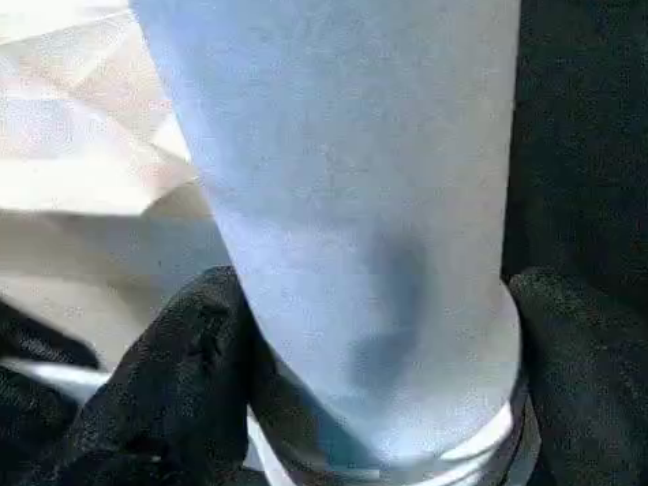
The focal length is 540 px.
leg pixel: (319, 150)
